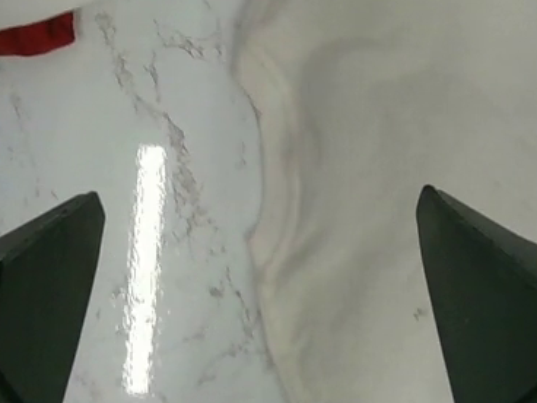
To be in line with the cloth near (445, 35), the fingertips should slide 0.13 metres to the right.
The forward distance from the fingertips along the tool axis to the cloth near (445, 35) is 0.24 metres.
